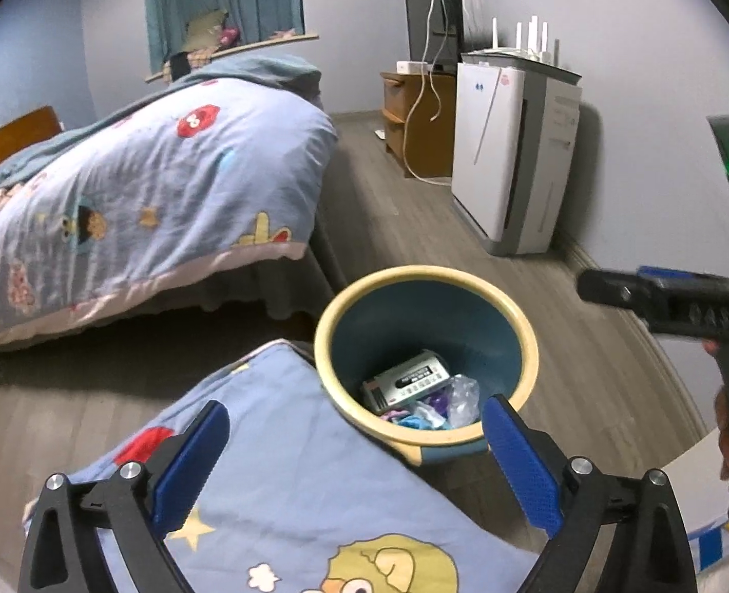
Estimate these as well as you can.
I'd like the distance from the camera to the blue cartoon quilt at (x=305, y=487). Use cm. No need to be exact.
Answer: about 25 cm
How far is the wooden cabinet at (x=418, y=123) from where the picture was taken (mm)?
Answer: about 1197 mm
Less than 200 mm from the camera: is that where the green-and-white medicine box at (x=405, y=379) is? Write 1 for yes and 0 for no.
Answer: 0
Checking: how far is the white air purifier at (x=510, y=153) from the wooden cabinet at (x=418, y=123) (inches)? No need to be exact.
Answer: about 25 in
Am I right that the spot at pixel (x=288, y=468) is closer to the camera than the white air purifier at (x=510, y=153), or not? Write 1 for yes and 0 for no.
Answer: 1
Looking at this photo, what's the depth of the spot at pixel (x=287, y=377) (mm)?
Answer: about 345 mm
